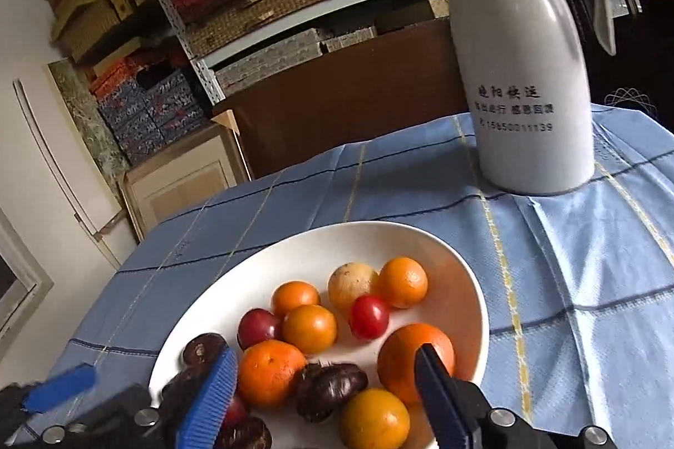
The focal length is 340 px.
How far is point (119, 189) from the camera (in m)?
1.356
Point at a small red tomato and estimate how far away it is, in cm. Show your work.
Location: (369, 314)
Edges: (368, 295), (368, 340)
Size in the image = 340 - 295 = 45 px
Actual size: about 3.0 cm
Depth = focal length * actual size / size in the image = 340 * 3.0 / 45 = 22.7 cm
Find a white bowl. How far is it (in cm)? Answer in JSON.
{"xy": [452, 304], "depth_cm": 21.5}
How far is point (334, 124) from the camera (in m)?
1.086
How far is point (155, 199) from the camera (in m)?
1.295
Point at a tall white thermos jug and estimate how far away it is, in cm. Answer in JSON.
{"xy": [520, 60], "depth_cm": 22.2}
